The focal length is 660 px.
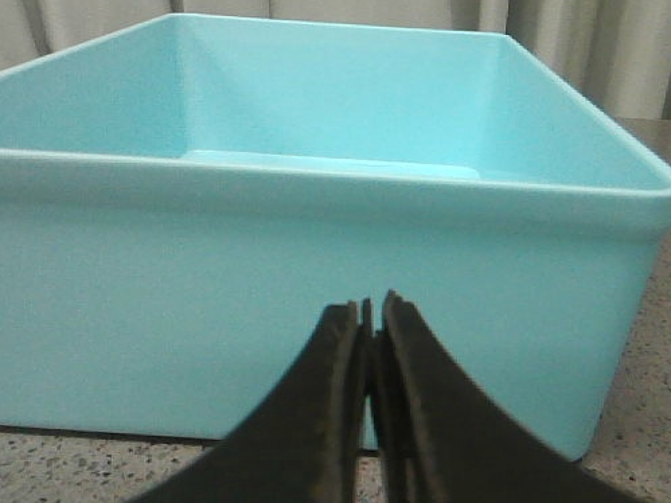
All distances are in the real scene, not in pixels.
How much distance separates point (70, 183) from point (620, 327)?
161 millimetres

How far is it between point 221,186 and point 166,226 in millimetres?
21

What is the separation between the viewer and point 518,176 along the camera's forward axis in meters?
0.345

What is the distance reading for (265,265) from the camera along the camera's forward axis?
191 millimetres

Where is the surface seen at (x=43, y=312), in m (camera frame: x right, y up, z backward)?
(-0.087, -0.018, -0.207)

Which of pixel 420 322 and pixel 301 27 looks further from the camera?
pixel 301 27

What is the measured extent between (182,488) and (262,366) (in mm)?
146

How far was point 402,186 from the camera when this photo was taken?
0.174m

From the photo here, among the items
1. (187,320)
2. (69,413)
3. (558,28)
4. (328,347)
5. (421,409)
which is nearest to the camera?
(421,409)

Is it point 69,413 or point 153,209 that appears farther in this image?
point 69,413

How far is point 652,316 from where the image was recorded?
313 millimetres

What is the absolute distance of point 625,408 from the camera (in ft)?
0.829

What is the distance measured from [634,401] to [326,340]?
0.640 feet

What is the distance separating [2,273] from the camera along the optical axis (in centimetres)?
20.1

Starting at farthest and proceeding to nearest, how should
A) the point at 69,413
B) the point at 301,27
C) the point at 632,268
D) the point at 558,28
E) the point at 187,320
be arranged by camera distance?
the point at 558,28, the point at 301,27, the point at 69,413, the point at 187,320, the point at 632,268

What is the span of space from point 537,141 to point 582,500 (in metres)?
0.275

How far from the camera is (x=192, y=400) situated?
0.721 ft

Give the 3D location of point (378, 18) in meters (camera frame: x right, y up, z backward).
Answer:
(0.042, 0.230, -0.633)

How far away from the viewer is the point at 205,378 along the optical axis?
8.44 inches

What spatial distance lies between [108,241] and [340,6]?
1.653 ft

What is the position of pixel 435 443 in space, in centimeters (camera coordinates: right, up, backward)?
(1.1, -2.1, -7.4)

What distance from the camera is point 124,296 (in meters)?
0.201

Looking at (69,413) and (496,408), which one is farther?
(69,413)
